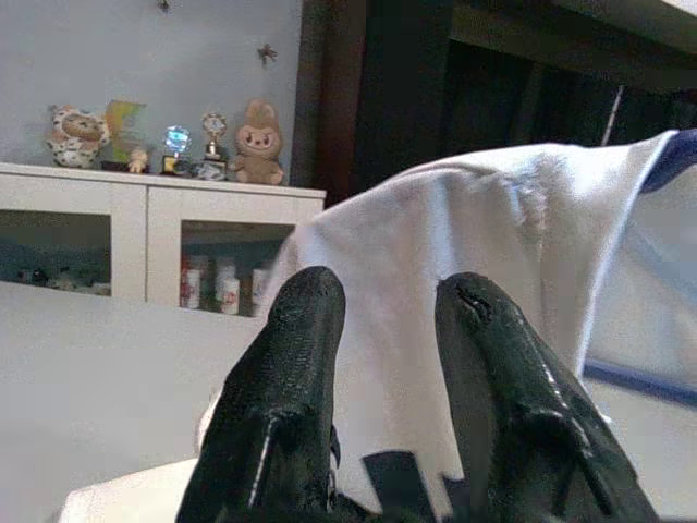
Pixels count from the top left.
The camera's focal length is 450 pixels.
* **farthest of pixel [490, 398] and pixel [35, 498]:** pixel [35, 498]
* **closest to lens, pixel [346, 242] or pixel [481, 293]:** pixel [481, 293]
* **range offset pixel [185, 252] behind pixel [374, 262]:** 76.5 cm
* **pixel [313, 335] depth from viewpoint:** 7.2 cm
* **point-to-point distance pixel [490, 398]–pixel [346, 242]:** 10.4 cm
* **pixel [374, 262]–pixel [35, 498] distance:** 25.7 cm
